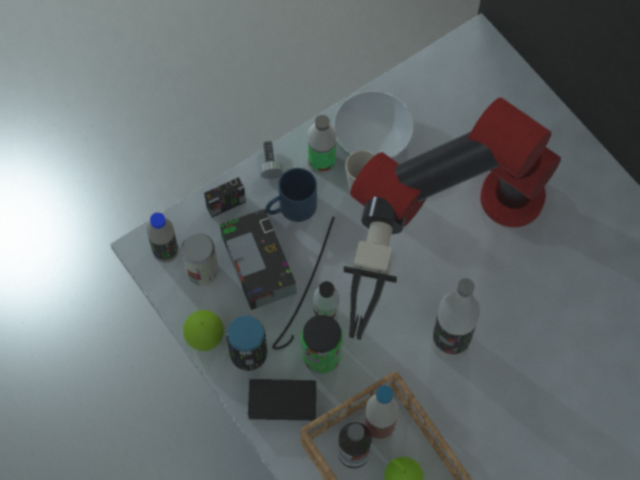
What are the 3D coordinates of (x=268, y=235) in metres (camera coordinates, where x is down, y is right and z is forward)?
(-0.009, -0.104, 2.613)

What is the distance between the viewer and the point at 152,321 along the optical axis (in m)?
3.323

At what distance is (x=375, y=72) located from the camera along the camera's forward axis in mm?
3633

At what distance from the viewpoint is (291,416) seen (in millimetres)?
2491

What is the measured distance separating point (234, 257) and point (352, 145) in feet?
1.234

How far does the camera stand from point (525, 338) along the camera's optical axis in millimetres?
2587

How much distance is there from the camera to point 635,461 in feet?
8.149

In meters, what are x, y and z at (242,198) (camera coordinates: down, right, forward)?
(-0.086, -0.161, 2.684)

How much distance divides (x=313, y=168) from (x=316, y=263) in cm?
21.3

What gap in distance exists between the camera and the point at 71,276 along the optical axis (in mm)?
3374

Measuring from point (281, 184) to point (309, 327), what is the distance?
348 mm

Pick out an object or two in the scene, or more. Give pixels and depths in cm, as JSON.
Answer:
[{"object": "jar", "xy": [247, 343], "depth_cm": 245.0}]

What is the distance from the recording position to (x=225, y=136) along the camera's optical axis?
11.636 feet

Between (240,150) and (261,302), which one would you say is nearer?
(261,302)

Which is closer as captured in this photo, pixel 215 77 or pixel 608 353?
pixel 608 353

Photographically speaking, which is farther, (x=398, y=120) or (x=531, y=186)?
(x=398, y=120)

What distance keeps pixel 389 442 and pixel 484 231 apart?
49.4 centimetres

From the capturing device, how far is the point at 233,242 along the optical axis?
2607 millimetres
